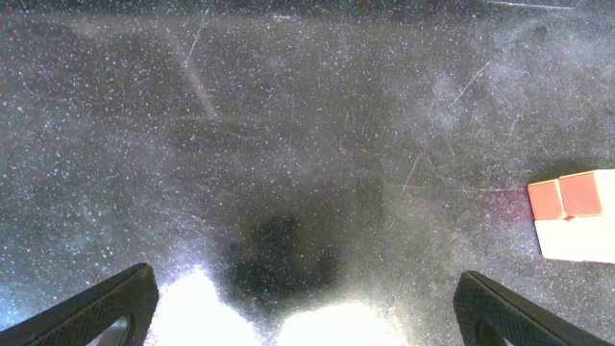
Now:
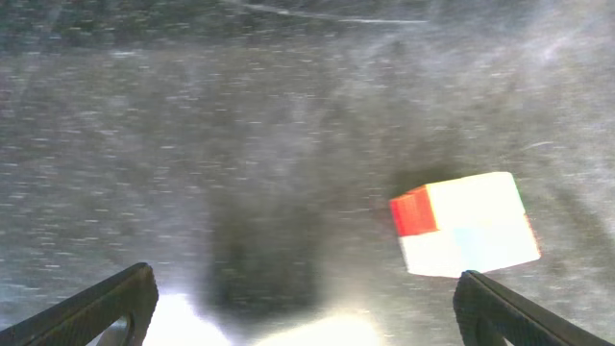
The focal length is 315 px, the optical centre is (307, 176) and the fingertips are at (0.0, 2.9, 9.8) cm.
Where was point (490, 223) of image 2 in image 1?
out of view
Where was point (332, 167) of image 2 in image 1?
[469, 145]
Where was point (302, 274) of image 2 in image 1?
[435, 241]
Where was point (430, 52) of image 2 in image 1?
[573, 40]
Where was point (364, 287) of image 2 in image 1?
[493, 263]
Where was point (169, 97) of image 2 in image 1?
[321, 62]
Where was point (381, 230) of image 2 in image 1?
[512, 211]
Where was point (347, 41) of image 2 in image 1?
[489, 23]
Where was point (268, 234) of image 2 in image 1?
[408, 200]
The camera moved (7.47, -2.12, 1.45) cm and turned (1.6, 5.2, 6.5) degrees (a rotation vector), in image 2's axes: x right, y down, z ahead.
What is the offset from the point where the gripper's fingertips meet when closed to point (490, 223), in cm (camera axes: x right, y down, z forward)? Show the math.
In image 1: out of view, so can't triangulate
Estimated depth ≈ 17.6 cm
Right of the camera = (x − centre x) × depth ÷ focal length = (490 − 307) × 17.6 ÷ 315 = 10.2 cm
Down from the camera = (y − centre y) × depth ÷ focal length = (223 − 176) × 17.6 ÷ 315 = 2.6 cm
Offset = (right, down, depth) − fingertips = (10.2, 2.6, 17.6) − (0.0, 2.9, 9.8) = (10.2, -0.3, 7.8) cm
Between the fingers? no
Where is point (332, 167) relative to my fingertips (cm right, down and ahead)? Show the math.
In image 1: (469, 145)
Lens distortion: small
Without the rotation = (469, 145) rotated by (-1.6, -5.2, -6.5) degrees = (430, 139)
Parallax in x = 430 − 332 = 98 px
Pixels from centre = 430 − 307 = 123 px
Depth = (focal length × move right − pixels from centre × move ahead) ÷ parallax = (315 × 7.47 − 123 × 1.45) ÷ 98 = (2353.05 − 178.35) ÷ 98 = 2174.7 ÷ 98 = 22.2 cm
Right of the camera = (x − centre x) × depth ÷ focal length = (332 − 307) × 22.2 ÷ 315 = 1.8 cm
Down from the camera = (y − centre y) × depth ÷ focal length = (167 − 176) × 22.2 ÷ 315 = -0.6 cm
Offset = (right, down, depth) − fingertips = (1.8, -0.6, 22.2) − (0.0, 2.9, 9.8) = (1.8, -3.5, 12.4) cm
Between the fingers? no
